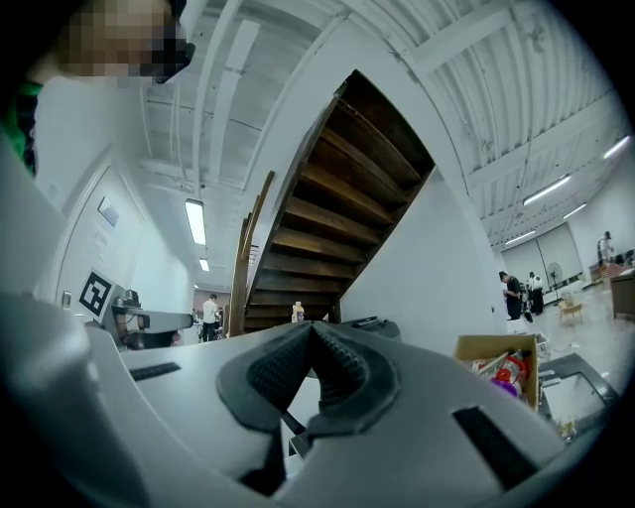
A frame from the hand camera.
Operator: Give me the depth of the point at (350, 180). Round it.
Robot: 119 cm from the camera.
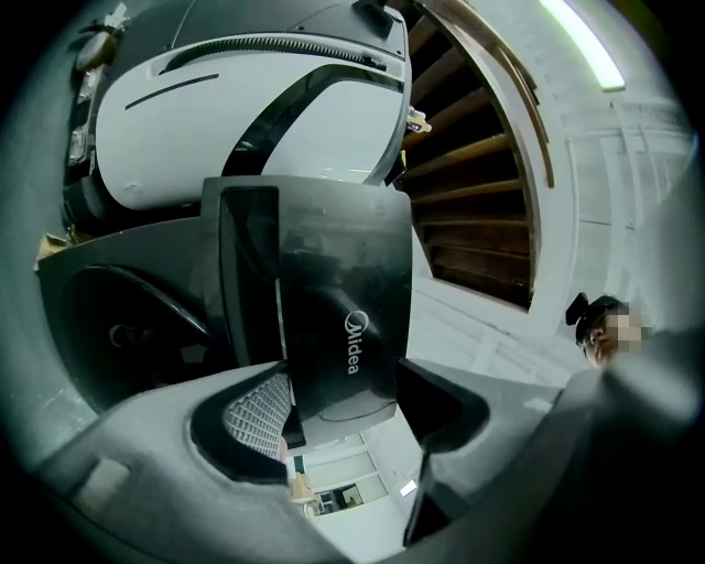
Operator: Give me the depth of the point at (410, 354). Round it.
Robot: 287 cm from the camera.
